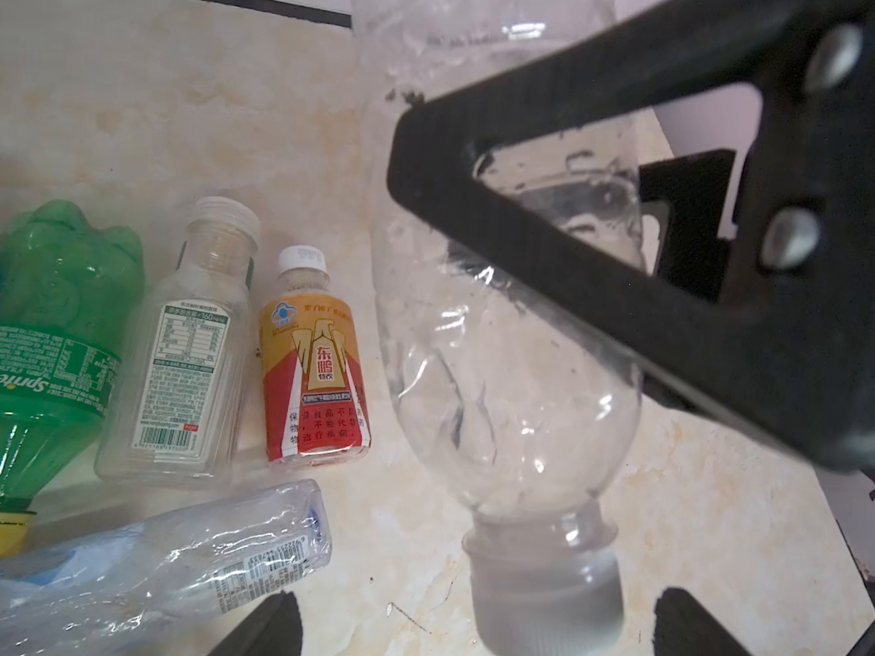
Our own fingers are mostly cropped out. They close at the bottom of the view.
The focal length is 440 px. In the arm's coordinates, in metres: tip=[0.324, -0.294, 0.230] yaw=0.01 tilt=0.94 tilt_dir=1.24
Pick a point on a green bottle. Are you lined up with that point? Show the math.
Green bottle: at (17, 402)
Where the gripper would land if it went straight down: (320, 586)
Gap right in the image: about -0.146 m
Gap up in the image: about 0.072 m
Image right, in the arm's axes = (cos(yaw), sin(yaw)) = (cos(0.01), sin(0.01)) = (1.000, 0.010)
Image up, in the arm's axes = (-sin(yaw), cos(yaw)) = (-0.010, 1.000)
Move = gap right * image right + gap up * image up = -0.146 * (1.000, 0.010) + 0.072 * (-0.010, 1.000) = (-0.147, 0.071) m
Target = tip + move = (0.324, -0.294) + (-0.147, 0.071) = (0.177, -0.223) m
Length of the move = sqrt((-0.147)^2 + 0.071^2) = 0.163 m
Lined up (within 0.02 m)? 0.163 >= 0.02, so no
